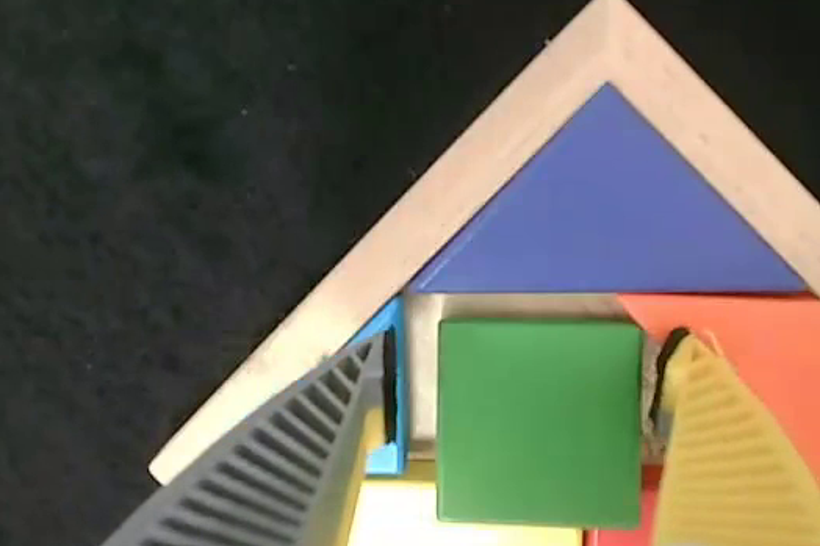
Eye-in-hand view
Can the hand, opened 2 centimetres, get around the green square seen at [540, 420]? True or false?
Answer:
False.
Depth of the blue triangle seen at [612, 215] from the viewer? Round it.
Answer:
I'd say 12 centimetres.
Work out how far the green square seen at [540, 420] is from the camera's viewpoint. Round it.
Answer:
Depth: 13 centimetres.
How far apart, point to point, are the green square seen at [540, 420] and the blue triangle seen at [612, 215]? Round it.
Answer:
Around 4 centimetres, point to point.
